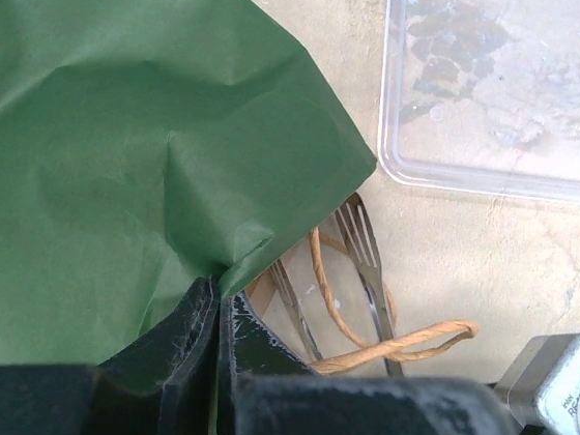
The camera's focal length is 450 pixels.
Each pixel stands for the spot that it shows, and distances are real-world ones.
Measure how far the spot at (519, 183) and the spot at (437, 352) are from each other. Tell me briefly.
~6 inches
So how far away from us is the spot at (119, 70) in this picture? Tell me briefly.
About 9 inches from the camera.
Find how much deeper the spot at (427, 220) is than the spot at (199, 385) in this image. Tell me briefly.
Depth difference is 10 inches.
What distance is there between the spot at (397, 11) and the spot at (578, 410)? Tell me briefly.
Roughly 11 inches in a straight line.
